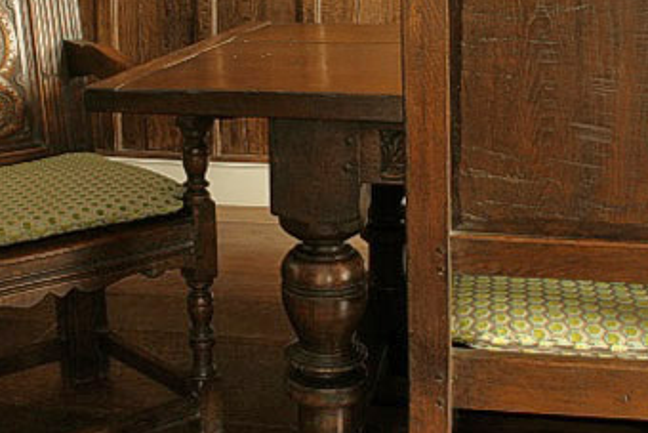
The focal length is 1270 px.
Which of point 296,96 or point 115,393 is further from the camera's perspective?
point 115,393

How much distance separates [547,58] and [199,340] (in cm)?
119

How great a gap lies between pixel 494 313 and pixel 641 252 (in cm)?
24

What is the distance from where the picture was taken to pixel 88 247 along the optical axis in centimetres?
224

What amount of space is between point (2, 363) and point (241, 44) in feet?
2.77

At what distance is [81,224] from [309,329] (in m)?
0.52

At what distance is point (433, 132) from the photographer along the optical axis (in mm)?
1557

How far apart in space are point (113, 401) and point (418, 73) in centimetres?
149

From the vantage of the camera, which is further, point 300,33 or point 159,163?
point 159,163

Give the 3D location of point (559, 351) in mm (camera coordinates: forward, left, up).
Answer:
(1668, -307, -176)

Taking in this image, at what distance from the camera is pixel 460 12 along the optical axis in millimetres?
1506

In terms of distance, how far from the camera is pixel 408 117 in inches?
61.4

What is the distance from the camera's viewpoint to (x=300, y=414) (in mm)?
2049

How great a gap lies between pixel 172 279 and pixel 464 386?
2.09 meters

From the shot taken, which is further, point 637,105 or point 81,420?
point 81,420

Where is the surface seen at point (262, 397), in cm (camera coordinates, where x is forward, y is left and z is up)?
(280, 14, -40)

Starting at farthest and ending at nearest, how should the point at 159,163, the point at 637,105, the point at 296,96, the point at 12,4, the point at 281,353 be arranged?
the point at 159,163 → the point at 281,353 → the point at 12,4 → the point at 296,96 → the point at 637,105

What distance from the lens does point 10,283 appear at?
2160 millimetres

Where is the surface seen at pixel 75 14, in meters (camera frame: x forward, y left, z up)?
(2.70, 0.53, 0.43)

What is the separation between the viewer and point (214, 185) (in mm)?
4492

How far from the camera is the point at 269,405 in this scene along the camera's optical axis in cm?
276

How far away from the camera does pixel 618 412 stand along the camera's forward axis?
5.35ft

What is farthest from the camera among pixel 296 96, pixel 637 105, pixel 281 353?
pixel 281 353
